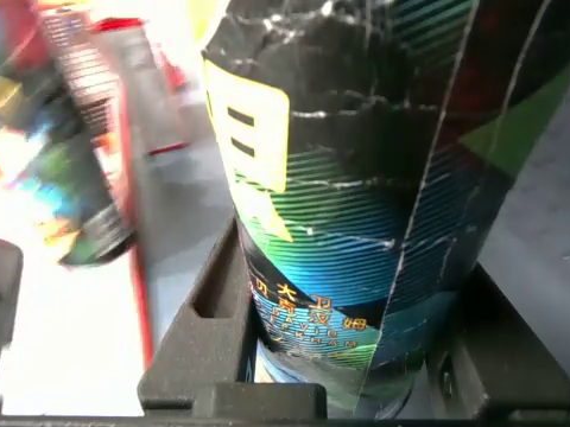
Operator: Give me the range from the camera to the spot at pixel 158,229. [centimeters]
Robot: Maybe 35.1 cm.
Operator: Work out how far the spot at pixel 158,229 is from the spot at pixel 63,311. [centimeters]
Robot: Looks like 9.5 cm.
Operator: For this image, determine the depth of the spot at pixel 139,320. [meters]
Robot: That's 0.282 m.
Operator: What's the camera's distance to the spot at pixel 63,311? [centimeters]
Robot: Approximately 29.7 cm.
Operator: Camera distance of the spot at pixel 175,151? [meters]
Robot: Somewhere near 0.435 m.
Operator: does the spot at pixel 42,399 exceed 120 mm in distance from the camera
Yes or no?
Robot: Yes
